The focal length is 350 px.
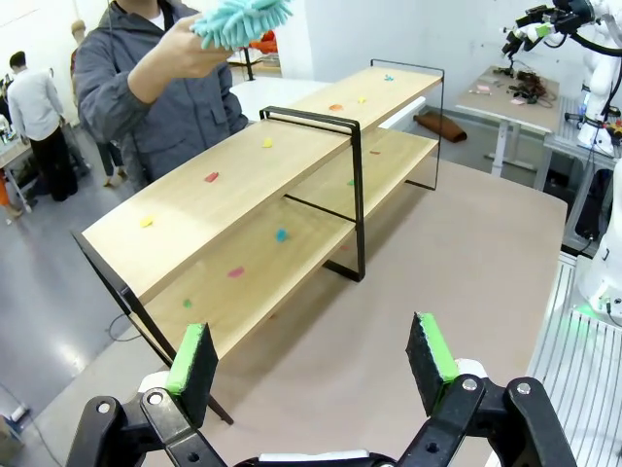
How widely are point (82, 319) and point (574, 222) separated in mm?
2992

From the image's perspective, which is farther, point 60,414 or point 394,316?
point 60,414

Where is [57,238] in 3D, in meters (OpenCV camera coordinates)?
(-2.170, -0.001, 2.449)

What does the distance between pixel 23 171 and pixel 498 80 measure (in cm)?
466.8

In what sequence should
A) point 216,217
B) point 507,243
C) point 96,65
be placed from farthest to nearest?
point 507,243 > point 96,65 > point 216,217

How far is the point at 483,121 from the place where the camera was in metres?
3.249

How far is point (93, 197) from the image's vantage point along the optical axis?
2.881 meters

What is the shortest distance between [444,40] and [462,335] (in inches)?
130.27

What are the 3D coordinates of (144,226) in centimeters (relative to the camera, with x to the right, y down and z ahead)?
(-21.5, -1.6, 41.5)

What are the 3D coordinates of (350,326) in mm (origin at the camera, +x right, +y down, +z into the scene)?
(72, 171, 678)

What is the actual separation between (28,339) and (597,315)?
279.5 cm

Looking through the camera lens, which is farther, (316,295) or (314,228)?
(316,295)

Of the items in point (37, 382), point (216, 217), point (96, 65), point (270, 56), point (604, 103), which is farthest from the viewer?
point (270, 56)

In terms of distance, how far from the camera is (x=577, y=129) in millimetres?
1590

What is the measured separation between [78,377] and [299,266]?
1.694 meters

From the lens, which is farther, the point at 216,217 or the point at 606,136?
the point at 606,136

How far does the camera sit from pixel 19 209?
2887 millimetres

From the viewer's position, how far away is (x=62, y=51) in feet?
9.586

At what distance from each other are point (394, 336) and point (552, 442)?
1.979 ft

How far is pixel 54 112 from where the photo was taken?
2442 millimetres

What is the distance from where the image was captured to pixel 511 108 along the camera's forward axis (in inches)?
65.44

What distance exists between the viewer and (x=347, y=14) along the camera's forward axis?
2.003 meters

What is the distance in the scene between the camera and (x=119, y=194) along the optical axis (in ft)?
9.331
